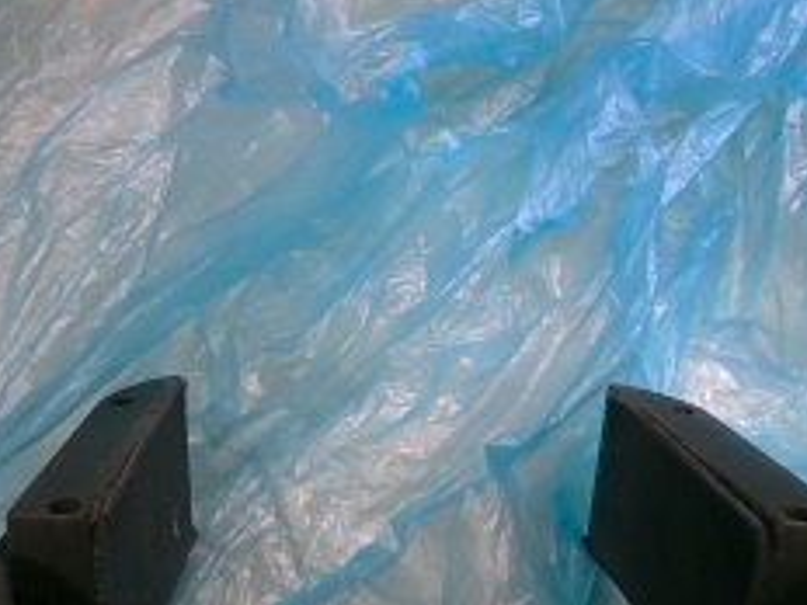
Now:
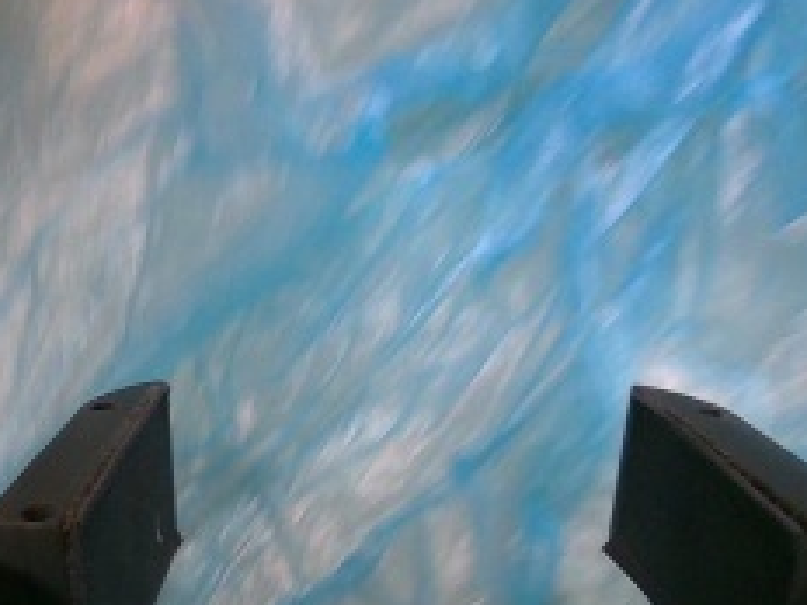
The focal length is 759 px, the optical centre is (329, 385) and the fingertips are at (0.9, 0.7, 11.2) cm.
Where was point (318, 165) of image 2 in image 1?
[355, 109]
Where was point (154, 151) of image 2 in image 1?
[178, 74]
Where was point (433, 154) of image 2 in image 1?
[464, 120]
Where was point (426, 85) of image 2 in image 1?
[466, 40]
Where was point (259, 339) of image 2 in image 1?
[270, 299]
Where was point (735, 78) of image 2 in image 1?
[797, 64]
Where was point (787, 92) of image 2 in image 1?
out of view
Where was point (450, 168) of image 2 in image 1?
[483, 134]
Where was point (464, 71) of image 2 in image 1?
[507, 31]
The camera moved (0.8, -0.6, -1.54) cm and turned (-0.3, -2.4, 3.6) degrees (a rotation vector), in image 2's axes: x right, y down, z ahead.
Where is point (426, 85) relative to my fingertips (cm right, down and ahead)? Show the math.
In image 1: (466, 40)
Lens distortion: small
Without the rotation = (466, 40) rotated by (0.3, 2.4, -3.6) degrees = (477, 23)
Shift in y = 23 - 85 = -62 px
Pixels from centre = 23 - 385 = -362 px
Depth = (focal length * move down - pixels from centre * move ahead) / shift = (759 * (-0.6) - (-362) * (-1.54)) / (-62) = (-455.4 - 557.48) / (-62) = -1012.88 / (-62) = 16.3 cm
Right of the camera = (x - centre x) * depth / focal length = (426 - 329) * 16.3 / 759 = 2.1 cm
Down from the camera = (y - centre y) * depth / focal length = (85 - 385) * 16.3 / 759 = -6.4 cm
Offset = (right, down, depth) - fingertips = (2.1, -6.4, 16.3) - (0.9, 0.7, 11.2) = (1.2, -7.1, 5.1) cm
If I closed now, would that point be between the fingertips? no
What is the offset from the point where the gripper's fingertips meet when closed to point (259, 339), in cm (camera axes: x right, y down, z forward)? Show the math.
In image 1: (270, 299)
Lens distortion: small
Without the rotation = (270, 299) rotated by (0.3, 2.4, -3.6) degrees = (296, 298)
Shift in y = 298 - 339 = -41 px
Pixels from centre = 298 - 385 = -87 px
Depth = (focal length * move down - pixels from centre * move ahead) / shift = (759 * (-0.6) - (-87) * (-1.54)) / (-41) = (-455.4 - 133.98) / (-41) = -589.38 / (-41) = 14.4 cm
Right of the camera = (x - centre x) * depth / focal length = (259 - 329) * 14.4 / 759 = -1.3 cm
Down from the camera = (y - centre y) * depth / focal length = (339 - 385) * 14.4 / 759 = -0.9 cm
Offset = (right, down, depth) - fingertips = (-1.3, -0.9, 14.4) - (0.9, 0.7, 11.2) = (-2.2, -1.6, 3.2) cm
If I closed now, would that point be between the fingertips? no
